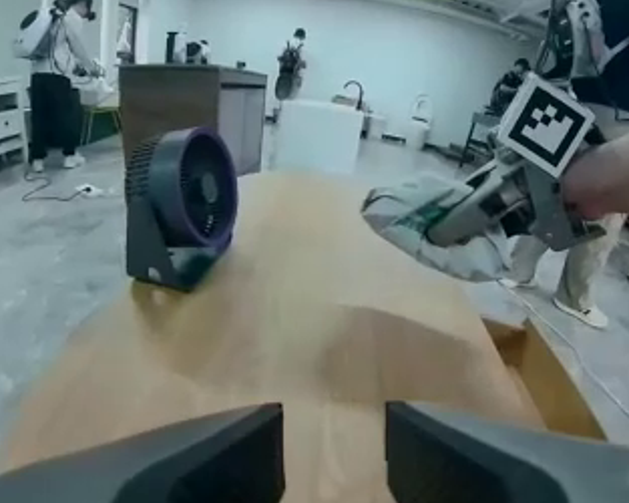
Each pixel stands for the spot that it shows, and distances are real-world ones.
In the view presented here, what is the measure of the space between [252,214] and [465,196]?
42.1 centimetres

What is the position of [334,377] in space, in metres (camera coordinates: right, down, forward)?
(0.019, 0.126, 0.288)

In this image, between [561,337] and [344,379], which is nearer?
[344,379]

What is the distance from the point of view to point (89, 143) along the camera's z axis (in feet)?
9.40

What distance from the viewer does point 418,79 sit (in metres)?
4.73

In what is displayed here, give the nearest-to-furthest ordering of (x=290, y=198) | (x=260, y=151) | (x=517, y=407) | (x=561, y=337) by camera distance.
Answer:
1. (x=517, y=407)
2. (x=290, y=198)
3. (x=561, y=337)
4. (x=260, y=151)

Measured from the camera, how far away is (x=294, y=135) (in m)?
2.69

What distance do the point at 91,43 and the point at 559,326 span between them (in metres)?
5.55

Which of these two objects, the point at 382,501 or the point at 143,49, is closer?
the point at 382,501

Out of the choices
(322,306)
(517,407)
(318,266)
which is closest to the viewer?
(517,407)

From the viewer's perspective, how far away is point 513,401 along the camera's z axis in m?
0.27

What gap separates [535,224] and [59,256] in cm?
159.5

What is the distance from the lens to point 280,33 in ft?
15.23

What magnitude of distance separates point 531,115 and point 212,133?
354mm

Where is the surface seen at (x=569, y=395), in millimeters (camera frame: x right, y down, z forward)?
(422, 240, 379)

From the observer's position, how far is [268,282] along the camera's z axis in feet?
1.36

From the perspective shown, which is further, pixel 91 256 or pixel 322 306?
pixel 91 256

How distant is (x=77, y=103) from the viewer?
2.35m

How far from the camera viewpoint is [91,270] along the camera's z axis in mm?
1080

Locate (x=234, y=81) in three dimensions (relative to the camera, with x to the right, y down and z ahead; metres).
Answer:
(-0.357, -0.747, 1.218)

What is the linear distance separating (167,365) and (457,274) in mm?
312

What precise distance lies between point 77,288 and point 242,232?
0.90 metres

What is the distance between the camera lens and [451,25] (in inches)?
163.45
